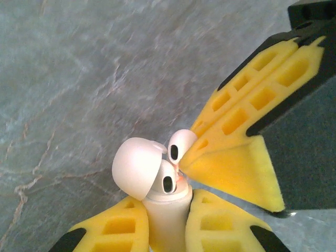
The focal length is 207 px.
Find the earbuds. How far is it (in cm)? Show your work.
Location: (180, 147)
Endpoints: (168, 159), (189, 130)
Apparent size = sqrt((189 - 168)^2 + (159 - 130)^2) = 36 px
True size ≈ 1.5 cm
Depth = focal length * true size / apparent size = 207 * 1.5 / 36 = 8.6 cm
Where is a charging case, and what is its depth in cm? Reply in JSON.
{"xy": [160, 215], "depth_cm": 7.6}
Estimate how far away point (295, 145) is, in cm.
6.1
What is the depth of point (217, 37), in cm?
22.1
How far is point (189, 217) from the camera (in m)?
0.068
